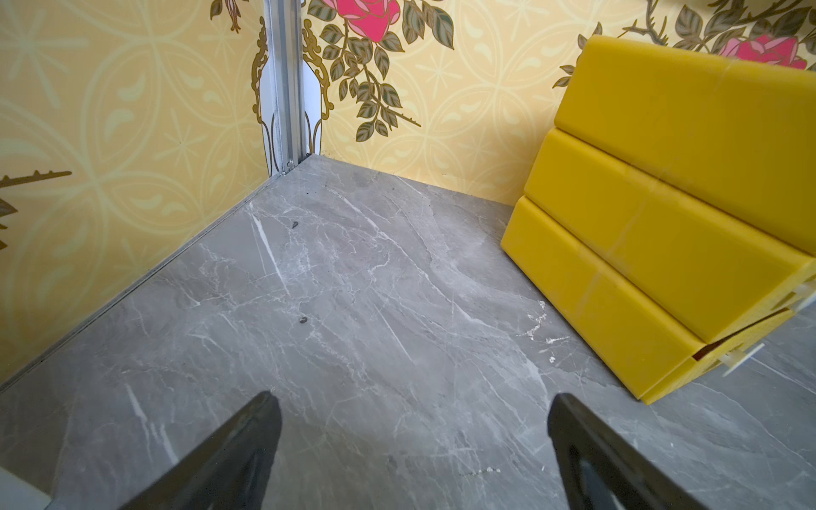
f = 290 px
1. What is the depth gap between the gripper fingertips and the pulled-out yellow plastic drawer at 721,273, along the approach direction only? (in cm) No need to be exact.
9
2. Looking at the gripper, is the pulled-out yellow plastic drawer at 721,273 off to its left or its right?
right
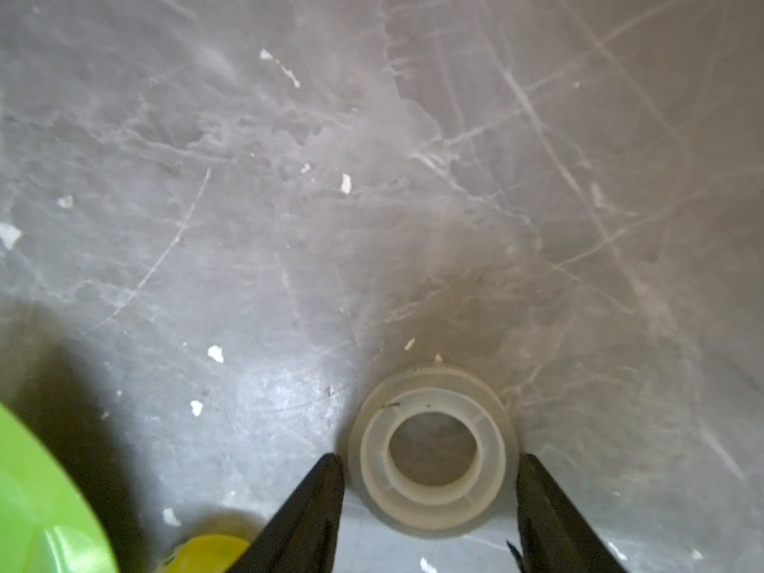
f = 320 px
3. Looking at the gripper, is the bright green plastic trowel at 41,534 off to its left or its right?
left
